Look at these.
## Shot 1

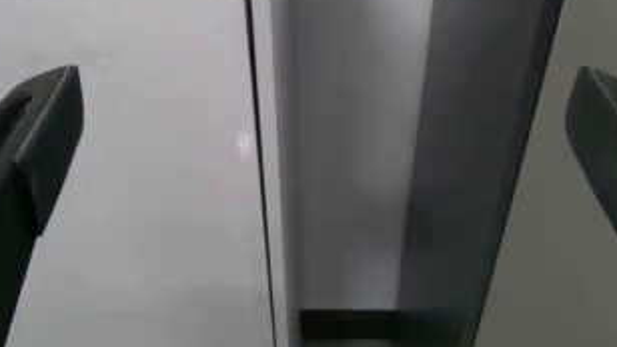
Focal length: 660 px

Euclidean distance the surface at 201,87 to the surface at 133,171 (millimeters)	93
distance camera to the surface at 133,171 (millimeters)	475
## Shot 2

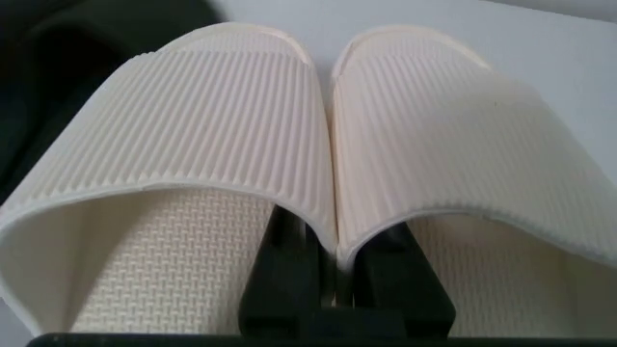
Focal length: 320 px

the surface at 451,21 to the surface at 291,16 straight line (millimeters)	164
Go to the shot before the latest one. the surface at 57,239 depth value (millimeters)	523
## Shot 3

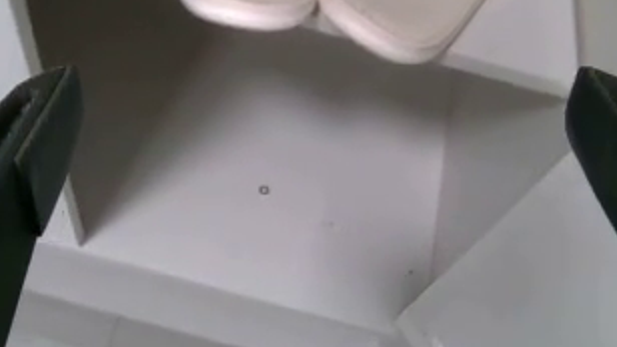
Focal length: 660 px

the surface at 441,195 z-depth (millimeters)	568
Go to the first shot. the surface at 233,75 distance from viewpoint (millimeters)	421
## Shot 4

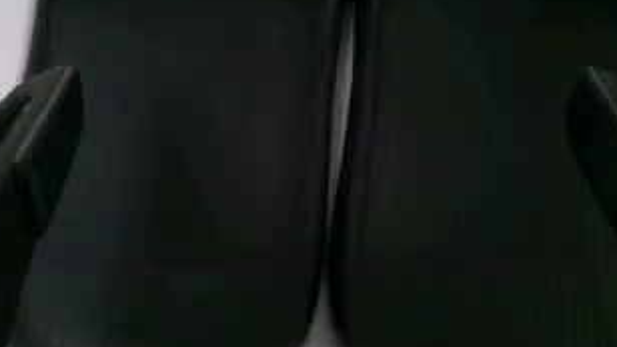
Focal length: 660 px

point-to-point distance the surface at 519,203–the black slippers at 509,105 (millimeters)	29
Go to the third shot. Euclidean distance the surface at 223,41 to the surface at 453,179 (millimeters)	253
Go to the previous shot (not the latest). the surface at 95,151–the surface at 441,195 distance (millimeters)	302
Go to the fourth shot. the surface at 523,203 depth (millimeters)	188
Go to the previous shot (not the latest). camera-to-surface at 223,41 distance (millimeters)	622
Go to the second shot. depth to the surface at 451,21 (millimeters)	309
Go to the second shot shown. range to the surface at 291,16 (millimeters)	341
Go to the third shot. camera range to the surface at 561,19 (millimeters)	375
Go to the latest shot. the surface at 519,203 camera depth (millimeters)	188
